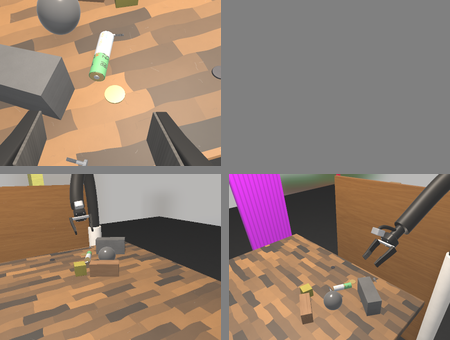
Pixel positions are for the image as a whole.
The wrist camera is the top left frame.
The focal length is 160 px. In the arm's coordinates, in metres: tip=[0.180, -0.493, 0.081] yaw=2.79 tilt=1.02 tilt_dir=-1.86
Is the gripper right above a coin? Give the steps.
Coin: pixel (114, 94)
Going straight down, the gripper lands at: (103, 150)
Offset right in the image ≈ 0.015 m
Offset up in the image ≈ 0.066 m
Image right, in the arm's axes = (cos(yaw), sin(yaw)) = (cos(2.79), sin(2.79)) = (-0.939, 0.344)
Image up, in the arm's axes = (-sin(yaw), cos(yaw)) = (-0.344, -0.939)
Move = offset right × image right + offset up × image up = 0.015 × (-0.939, 0.344) + 0.066 × (-0.344, -0.939) = (-0.037, -0.057) m
New position = tip + move = (0.180, -0.493) + (-0.037, -0.057) = (0.143, -0.550) m
Distance to move = √((-0.037)² + (-0.057)²) = 0.068 m
Lined up (within 0.02 m)? 0.068 ≥ 0.02, so no
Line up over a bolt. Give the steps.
Bolt: pixel (78, 162)
Going straight down, the gripper lands at: (103, 150)
Offset right in the image ≈ -0.026 m
Offset up in the image ≈ -0.013 m
Image right, in the arm's axes = (cos(yaw), sin(yaw)) = (cos(2.79), sin(2.79)) = (-0.939, 0.344)
Image up, in the arm's axes = (-sin(yaw), cos(yaw)) = (-0.344, -0.939)
Move = offset right × image right + offset up × image up = -0.026 × (-0.939, 0.344) + (-0.013) × (-0.344, -0.939) = (0.029, 0.003) m
New position = tip + move = (0.180, -0.493) + (0.029, 0.003) = (0.209, -0.490) m
Distance to move = √(0.029² + 0.003²) = 0.029 m
Lined up already (within 0.02 m)? 0.029 ≥ 0.02, so no
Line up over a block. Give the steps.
Block: pixel (15, 76)
Going straight down, the gripper lands at: (103, 150)
Offset right in the image ≈ -0.081 m
Offset up in the image ≈ 0.059 m
Image right, in the arm's axes = (cos(yaw), sin(yaw)) = (cos(2.79), sin(2.79)) = (-0.939, 0.344)
Image up, in the arm's axes = (-sin(yaw), cos(yaw)) = (-0.344, -0.939)
Move = offset right × image right + offset up × image up = -0.081 × (-0.939, 0.344) + 0.059 × (-0.344, -0.939) = (0.056, -0.083) m
New position = tip + move = (0.180, -0.493) + (0.056, -0.083) = (0.236, -0.576) m
Distance to move = √(0.056² + (-0.083)²) = 0.100 m
Lined up already (within 0.02 m)? 0.100 ≥ 0.02, so no
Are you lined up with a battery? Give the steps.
Battery: pixel (101, 57)
Going straight down, the gripper lands at: (103, 150)
Offset right in the image ≈ 0.001 m
Offset up in the image ≈ 0.111 m
Image right, in the arm's axes = (cos(yaw), sin(yaw)) = (cos(2.79), sin(2.79)) = (-0.939, 0.344)
Image up, in the arm's axes = (-sin(yaw), cos(yaw)) = (-0.344, -0.939)
Move = offset right × image right + offset up × image up = 0.001 × (-0.939, 0.344) + 0.111 × (-0.344, -0.939) = (-0.039, -0.104) m
New position = tip + move = (0.180, -0.493) + (-0.039, -0.104) = (0.141, -0.597) m
Distance to move = √((-0.039)² + (-0.104)²) = 0.111 m
Lined up (within 0.02 m)? 0.111 ≥ 0.02, so no
